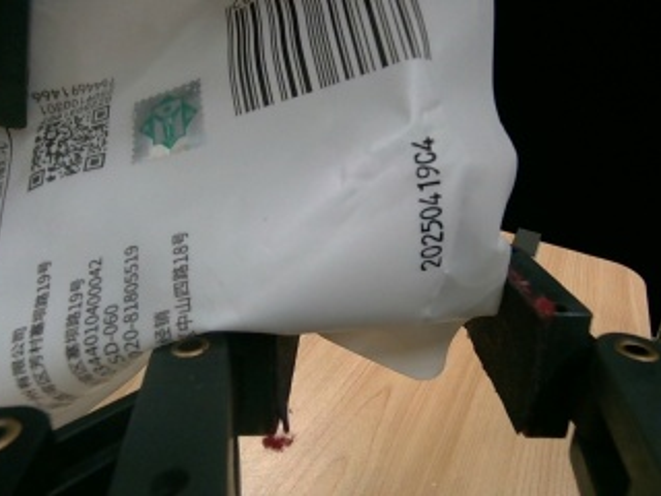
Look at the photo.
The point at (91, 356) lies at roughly 65 mm from the camera.
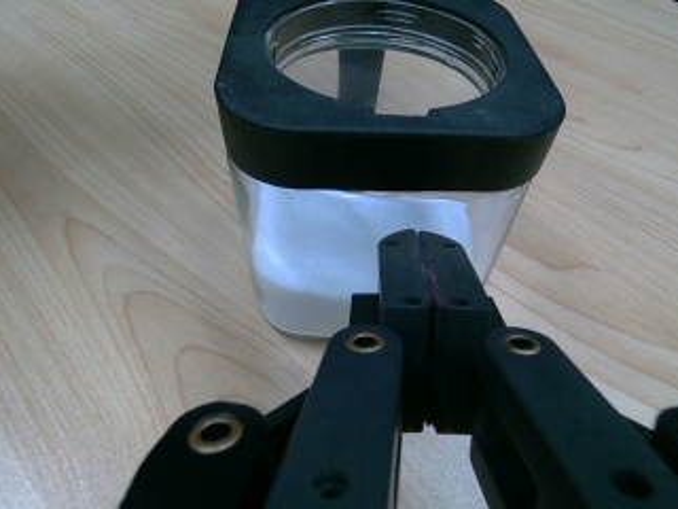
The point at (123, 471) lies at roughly 123 mm from the camera.
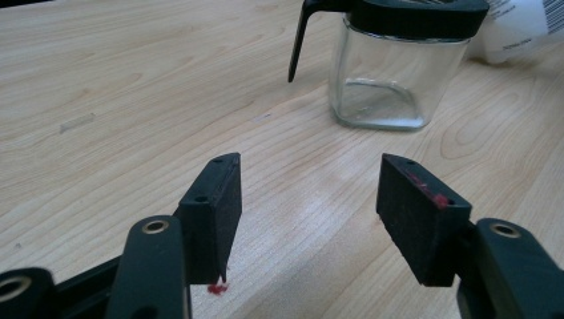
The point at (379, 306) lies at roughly 122 mm from the camera.
